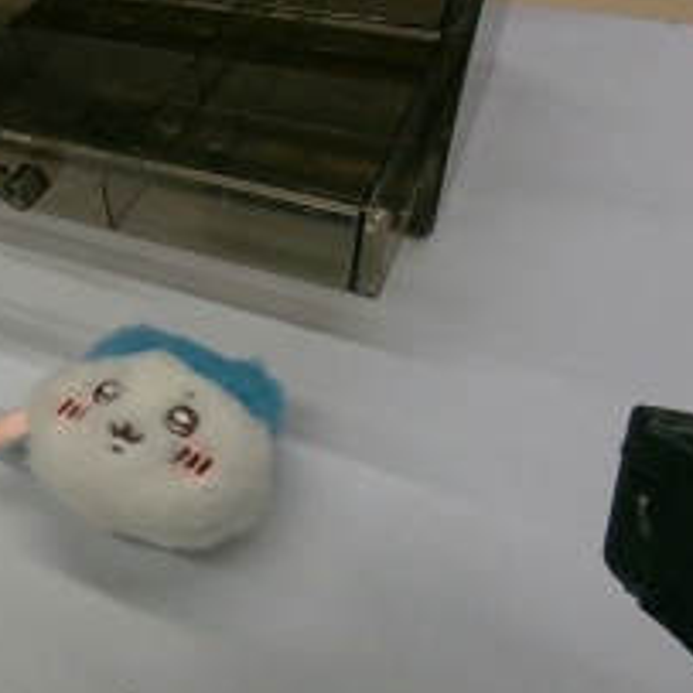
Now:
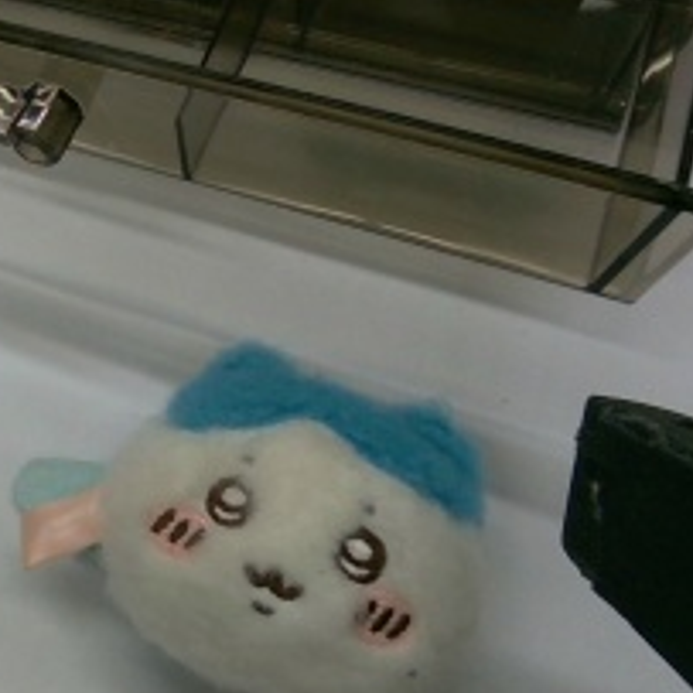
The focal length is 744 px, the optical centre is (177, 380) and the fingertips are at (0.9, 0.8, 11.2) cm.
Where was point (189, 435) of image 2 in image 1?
[90, 363]
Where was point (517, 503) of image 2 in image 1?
[325, 449]
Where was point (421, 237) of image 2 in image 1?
[252, 262]
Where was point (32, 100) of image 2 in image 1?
[18, 172]
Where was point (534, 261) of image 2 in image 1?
[314, 271]
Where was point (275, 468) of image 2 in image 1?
[136, 371]
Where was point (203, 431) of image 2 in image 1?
[99, 360]
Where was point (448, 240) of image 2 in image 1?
[267, 263]
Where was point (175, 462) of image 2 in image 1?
[78, 376]
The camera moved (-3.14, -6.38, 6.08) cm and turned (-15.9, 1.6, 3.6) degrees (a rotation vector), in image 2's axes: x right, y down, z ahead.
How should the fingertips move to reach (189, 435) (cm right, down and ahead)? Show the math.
In image 1: (90, 363)
Lens distortion: small
Without the rotation = (90, 363) rotated by (15.9, -1.6, -3.6) degrees = (57, 156)
Parallax in y = 156 − 435 = -279 px
Pixels from centre = 156 − 380 = -224 px
Depth = (focal length × move down − pixels from centre × move ahead) / parallax = (744 × (-6.38) − (-224) × 6.08) / (-279) = (-4746.72 − (-1361.92)) / (-279) = -3384.8 / (-279) = 12.1 cm
Right of the camera = (x − centre x) × depth / focal length = (189 − 177) × 12.1 / 744 = 0.2 cm
Down from the camera = (y − centre y) × depth / focal length = (435 − 380) × 12.1 / 744 = 0.9 cm
From the fingertips = (right, down, depth) − fingertips = (0.2, 0.9, 12.1) − (0.9, 0.8, 11.2) = (-0.7, 0.1, 0.9) cm
Would the fingertips close on that exact spot? maybe
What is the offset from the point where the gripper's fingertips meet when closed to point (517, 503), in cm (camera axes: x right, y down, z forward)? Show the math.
In image 1: (325, 449)
Lens distortion: small
Without the rotation = (325, 449) rotated by (15.9, -1.6, -3.6) degrees = (303, 232)
Parallax in y = 232 − 503 = -271 px
Pixels from centre = 232 − 380 = -148 px
Depth = (focal length × move down − pixels from centre × move ahead) / parallax = (744 × (-6.38) − (-148) × 6.08) / (-271) = (-4746.72 − (-899.84)) / (-271) = -3846.88 / (-271) = 14.2 cm
Right of the camera = (x − centre x) × depth / focal length = (517 − 177) × 14.2 / 744 = 6.5 cm
Down from the camera = (y − centre y) × depth / focal length = (503 − 380) × 14.2 / 744 = 2.3 cm
From the fingertips = (right, down, depth) − fingertips = (6.5, 2.3, 14.2) − (0.9, 0.8, 11.2) = (5.6, 1.5, 3.0) cm
Would the fingertips close on that exact spot? no
